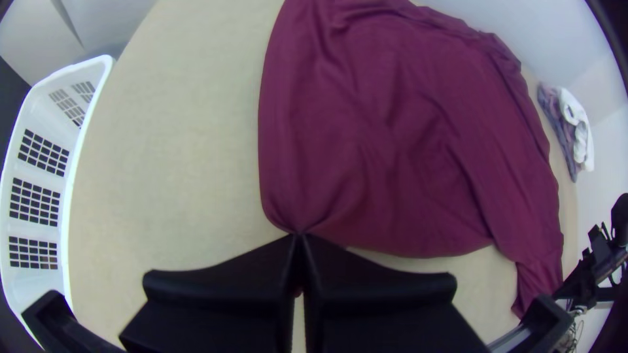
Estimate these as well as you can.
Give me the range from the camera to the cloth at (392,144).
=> Along the camera's viewing axis, the cloth at (392,144) is 21.1 centimetres out.
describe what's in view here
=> A maroon garment is spread on a beige surface in front of a black gripper, with a white plastic basket on the left and some small folded fabric on the right.
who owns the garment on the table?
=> Can't tell who owns it from the photo.
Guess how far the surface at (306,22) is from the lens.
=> Relative to the camera, the surface at (306,22) sits at a depth of 24.9 centimetres.
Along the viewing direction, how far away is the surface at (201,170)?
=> Measured from the camera, the surface at (201,170) is 20.3 centimetres away.
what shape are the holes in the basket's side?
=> They're small and roughly rectangular, laid out in grids.
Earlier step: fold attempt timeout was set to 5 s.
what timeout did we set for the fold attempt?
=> It was set to 5 s.
